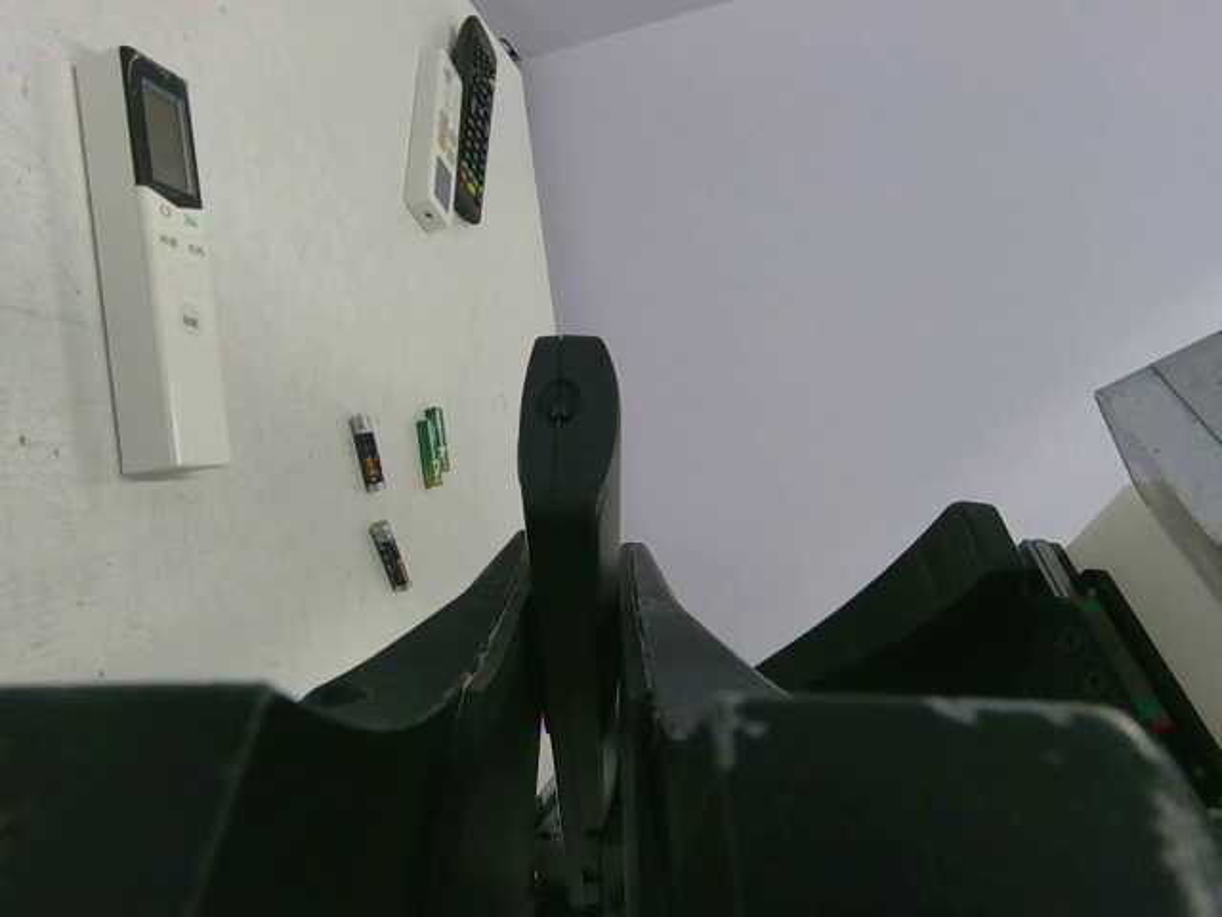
Query: How far off is the white remote at 163,258 from whoever took this picture, in centimeters?
Result: 26.4
Query: Tell me the actual length of the white remote at 163,258. Report lengths in centimeters.
Result: 15.0
